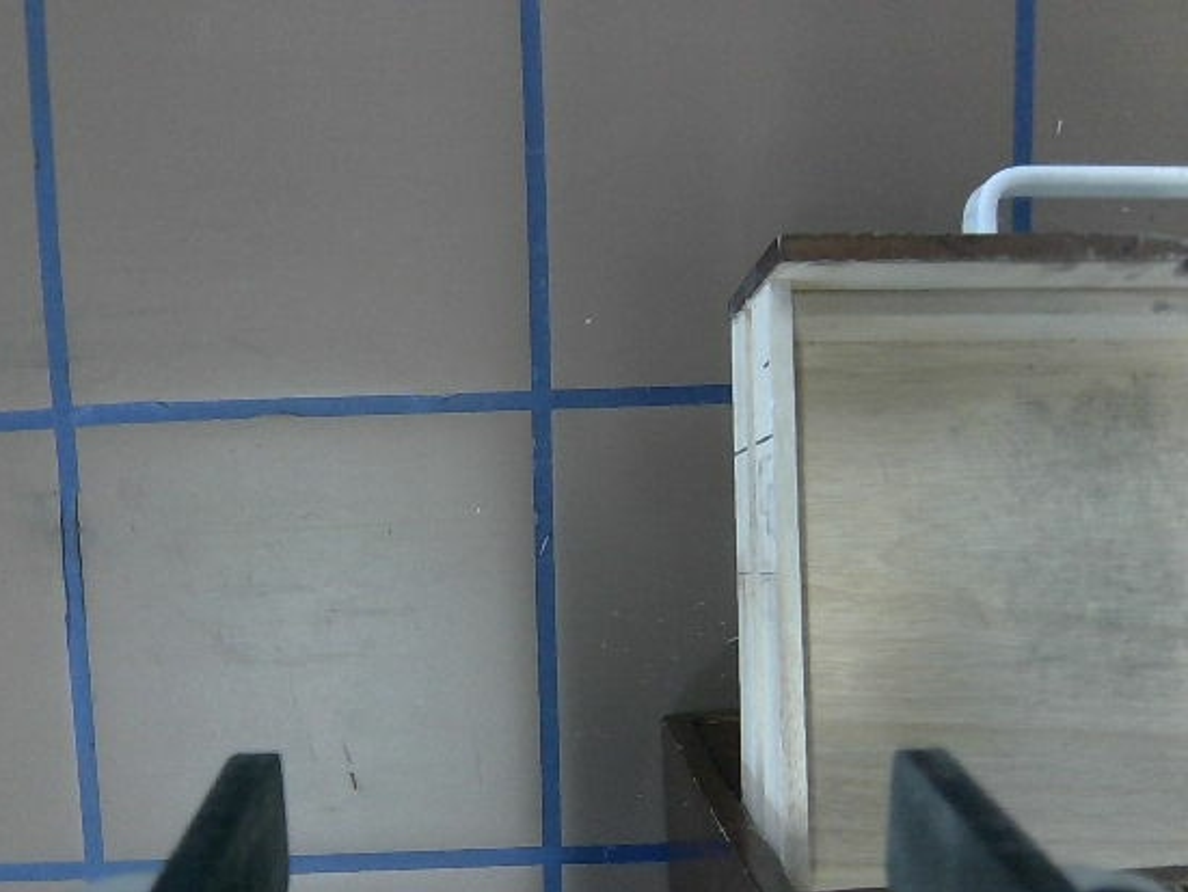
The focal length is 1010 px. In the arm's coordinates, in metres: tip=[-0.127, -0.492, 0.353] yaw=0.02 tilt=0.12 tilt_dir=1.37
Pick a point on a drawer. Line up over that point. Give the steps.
Drawer: at (973, 586)
Going straight down, the gripper lands at: (535, 531)
Error right in the image ≈ 0.170 m
Error up in the image ≈ -0.011 m
Image right, in the arm's axes = (cos(yaw), sin(yaw)) = (cos(0.02), sin(0.02)) = (1.000, 0.020)
Image up, in the arm's axes = (-sin(yaw), cos(yaw)) = (-0.020, 1.000)
Move = error right * image right + error up * image up = 0.170 * (1.000, 0.020) + (-0.011) * (-0.020, 1.000) = (0.170, -0.008) m
New position = tip + move = (-0.127, -0.492) + (0.170, -0.008) = (0.043, -0.500) m
Length of the move = sqrt(0.170^2 + (-0.008)^2) = 0.170 m
Lined up to begin with (within 0.02 m)? 0.170 >= 0.02, so no
